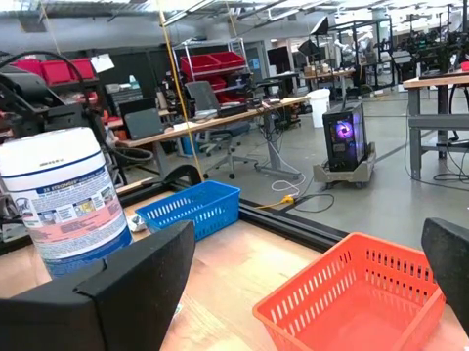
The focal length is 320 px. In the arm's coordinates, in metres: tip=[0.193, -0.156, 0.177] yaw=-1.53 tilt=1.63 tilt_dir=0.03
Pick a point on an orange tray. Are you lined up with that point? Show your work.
Orange tray: at (361, 302)
Going straight down, the gripper lands: below the picture
Gap right in the picture ≈ 0.047 m
Gap up in the picture ≈ 0.178 m
Picture right, in the arm's axes = (cos(yaw), sin(yaw)) = (cos(-1.53), sin(-1.53)) = (0.041, -0.999)
Picture up, in the arm's axes = (-sin(yaw), cos(yaw)) = (0.999, 0.041)
Move = gap right · picture right + gap up · picture up = 0.047 · (0.041, -0.999) + 0.178 · (0.999, 0.041) = (0.180, -0.040) m
Target = tip + move = (0.193, -0.156) + (0.180, -0.040) = (0.373, -0.196) m
Distance to move = √(0.180² + (-0.040)²) = 0.184 m
Lined up (within 0.02 m)? 0.184 ≥ 0.02, so no
